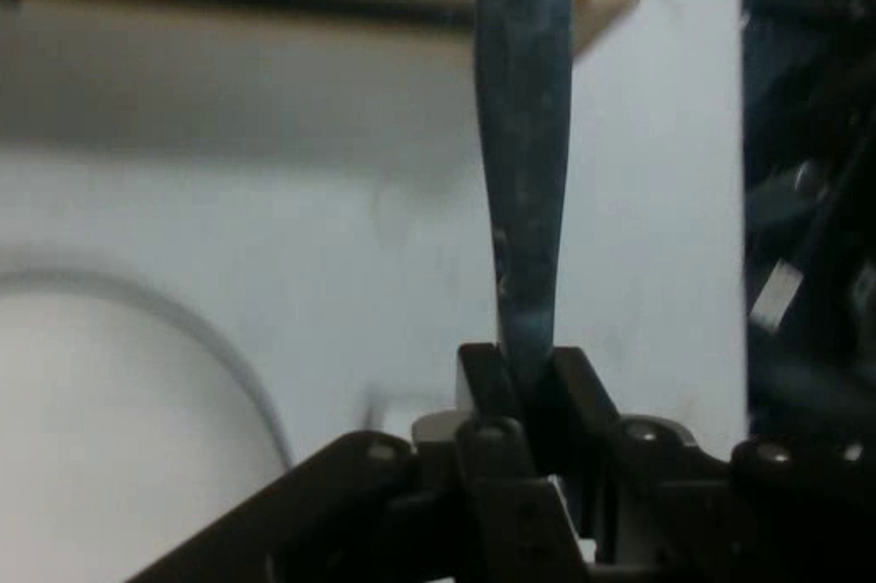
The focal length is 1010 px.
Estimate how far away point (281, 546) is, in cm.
11.2
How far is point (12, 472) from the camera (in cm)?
37.1
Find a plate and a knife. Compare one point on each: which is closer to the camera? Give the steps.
Plate: at (17, 471), depth ~ 37.1 cm
Knife: at (525, 101), depth ~ 16.7 cm
Depths: 16.7 < 37.1
Closer to the camera: knife
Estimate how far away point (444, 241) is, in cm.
40.9
